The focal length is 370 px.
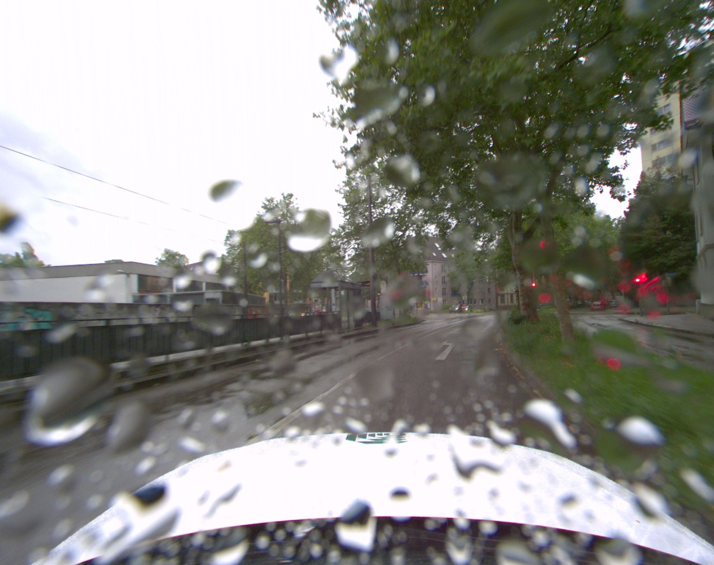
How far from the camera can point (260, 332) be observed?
39.8ft

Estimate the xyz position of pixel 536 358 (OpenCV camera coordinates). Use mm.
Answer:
(3507, 1468, 6969)

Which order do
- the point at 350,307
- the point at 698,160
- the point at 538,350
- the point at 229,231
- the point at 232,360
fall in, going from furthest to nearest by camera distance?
the point at 229,231 > the point at 350,307 > the point at 232,360 > the point at 538,350 > the point at 698,160

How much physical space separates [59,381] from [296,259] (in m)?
43.7

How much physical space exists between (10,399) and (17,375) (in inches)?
38.4

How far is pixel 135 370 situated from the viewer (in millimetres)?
7557

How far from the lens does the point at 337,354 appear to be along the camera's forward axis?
10.5 meters

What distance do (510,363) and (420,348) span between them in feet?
11.7

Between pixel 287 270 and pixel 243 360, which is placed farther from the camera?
pixel 287 270

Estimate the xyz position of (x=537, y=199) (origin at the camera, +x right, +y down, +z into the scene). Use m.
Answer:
(4.22, -1.90, 8.43)

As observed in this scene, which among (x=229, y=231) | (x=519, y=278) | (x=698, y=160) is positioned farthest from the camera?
(x=229, y=231)

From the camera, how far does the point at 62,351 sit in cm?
642

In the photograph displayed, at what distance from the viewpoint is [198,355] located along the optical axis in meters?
9.20

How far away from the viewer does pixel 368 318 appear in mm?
24770

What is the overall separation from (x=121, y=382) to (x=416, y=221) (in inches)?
1220

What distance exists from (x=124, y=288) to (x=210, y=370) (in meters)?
21.3

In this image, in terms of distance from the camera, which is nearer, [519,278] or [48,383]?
[48,383]

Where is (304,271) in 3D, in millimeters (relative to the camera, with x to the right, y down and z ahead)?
(-7403, -1459, 52005)

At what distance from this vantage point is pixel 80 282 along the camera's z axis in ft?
86.3

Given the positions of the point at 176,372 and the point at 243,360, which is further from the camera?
the point at 243,360

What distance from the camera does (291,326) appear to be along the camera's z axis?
1412cm

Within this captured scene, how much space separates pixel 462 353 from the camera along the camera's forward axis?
9.55m

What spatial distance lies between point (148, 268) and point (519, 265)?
983 inches
